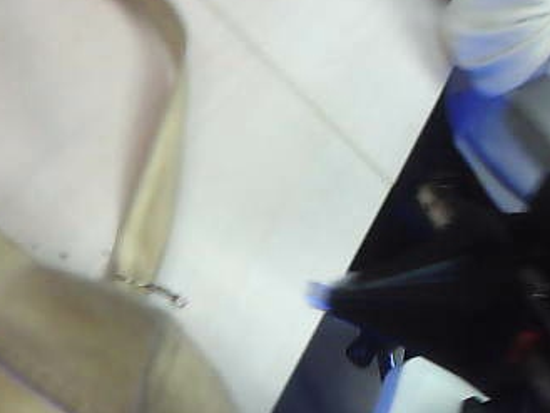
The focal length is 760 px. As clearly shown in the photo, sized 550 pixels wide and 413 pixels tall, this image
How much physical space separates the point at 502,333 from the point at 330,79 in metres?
0.363

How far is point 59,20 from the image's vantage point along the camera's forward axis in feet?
1.672

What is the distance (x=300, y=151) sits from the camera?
582 millimetres

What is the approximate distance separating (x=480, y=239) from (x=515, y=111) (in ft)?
0.203

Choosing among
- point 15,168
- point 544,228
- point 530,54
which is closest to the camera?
point 544,228

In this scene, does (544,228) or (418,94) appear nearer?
(544,228)

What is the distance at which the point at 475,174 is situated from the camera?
0.944m

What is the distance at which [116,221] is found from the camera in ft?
1.548

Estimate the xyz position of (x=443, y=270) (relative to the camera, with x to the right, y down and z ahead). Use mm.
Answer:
(73, 27, 321)

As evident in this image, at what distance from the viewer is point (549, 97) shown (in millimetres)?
295

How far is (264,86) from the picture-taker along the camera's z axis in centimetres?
59.2

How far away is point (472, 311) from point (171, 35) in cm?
32.5

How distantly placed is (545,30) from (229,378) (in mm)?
429

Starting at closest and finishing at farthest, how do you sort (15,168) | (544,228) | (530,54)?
(544,228), (15,168), (530,54)

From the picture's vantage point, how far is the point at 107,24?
1.740ft

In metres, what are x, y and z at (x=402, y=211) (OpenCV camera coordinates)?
(0.145, 0.005, 0.867)

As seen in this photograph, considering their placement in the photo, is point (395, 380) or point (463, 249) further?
point (395, 380)

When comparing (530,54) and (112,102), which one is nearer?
(112,102)

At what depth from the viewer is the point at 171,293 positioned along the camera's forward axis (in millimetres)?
468

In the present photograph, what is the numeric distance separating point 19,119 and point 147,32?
12.1 cm

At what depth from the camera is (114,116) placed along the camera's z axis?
1.649 feet

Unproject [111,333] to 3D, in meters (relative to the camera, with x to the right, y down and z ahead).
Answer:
(-0.045, 0.036, 0.220)

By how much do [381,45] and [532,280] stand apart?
0.428 metres
